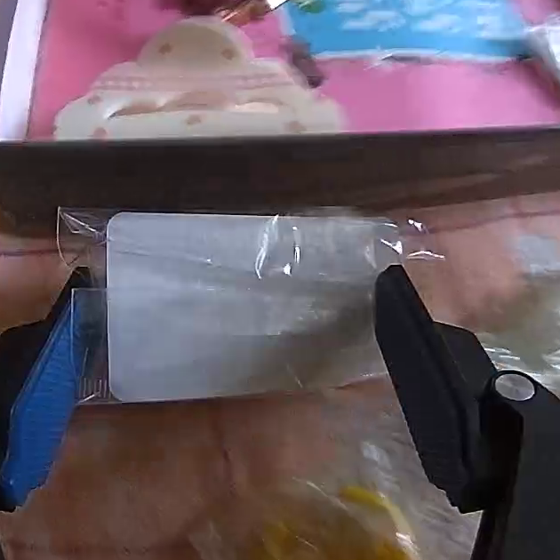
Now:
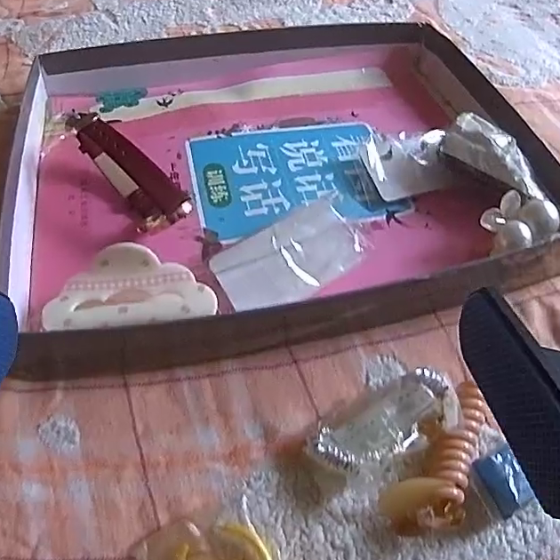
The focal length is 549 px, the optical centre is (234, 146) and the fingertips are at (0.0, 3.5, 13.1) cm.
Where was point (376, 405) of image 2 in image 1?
[547, 302]
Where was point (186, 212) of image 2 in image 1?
[269, 9]
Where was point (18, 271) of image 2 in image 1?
[16, 71]
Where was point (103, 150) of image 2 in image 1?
out of view
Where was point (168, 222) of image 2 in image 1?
[248, 16]
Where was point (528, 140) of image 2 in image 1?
out of view
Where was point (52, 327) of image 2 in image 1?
[72, 137]
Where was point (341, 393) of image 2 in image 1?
[494, 281]
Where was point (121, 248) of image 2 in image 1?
[196, 28]
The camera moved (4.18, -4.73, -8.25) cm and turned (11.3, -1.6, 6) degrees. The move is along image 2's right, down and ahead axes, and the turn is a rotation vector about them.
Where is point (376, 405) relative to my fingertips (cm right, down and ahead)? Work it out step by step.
Same point in image 1: (547, 302)
Lens distortion: too large to triangulate
Estimated depth: about 20.4 cm
Right of the camera: about 5.9 cm
Down from the camera: about 10.7 cm
From the fingertips = (right, down, depth) - fingertips = (5.9, 10.7, 20.4) - (0.0, 3.5, 13.1) = (5.9, 7.2, 7.3) cm
Would closing now pinch that exact spot? no
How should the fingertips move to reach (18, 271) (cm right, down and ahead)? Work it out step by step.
Same point in image 1: (16, 71)
Lens distortion: too large to triangulate
Estimated depth: about 25.2 cm
Right of the camera: about -10.7 cm
Down from the camera: about 6.2 cm
From the fingertips = (right, down, depth) - fingertips = (-10.7, 6.2, 25.2) - (0.0, 3.5, 13.1) = (-10.7, 2.7, 12.1) cm
Would closing now pinch that exact spot? no
